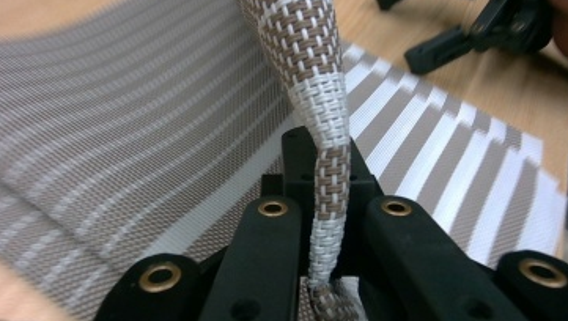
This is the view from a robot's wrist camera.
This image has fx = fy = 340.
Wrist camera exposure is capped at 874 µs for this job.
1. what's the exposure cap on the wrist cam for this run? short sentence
The exposure cap is 874 µs.
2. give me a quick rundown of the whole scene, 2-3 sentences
A black gripper with brass-coloured rings is pinching a fold of woven grey-brown and white striped material. The rest of the material lies across a light wood-look surface. More black hardware is partly visible at the top right.
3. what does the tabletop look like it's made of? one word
Wood
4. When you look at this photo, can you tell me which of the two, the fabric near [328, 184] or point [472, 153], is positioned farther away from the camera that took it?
point [472, 153]
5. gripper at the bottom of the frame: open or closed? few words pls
Closed on the woven material
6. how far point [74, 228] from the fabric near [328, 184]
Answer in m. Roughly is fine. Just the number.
0.12
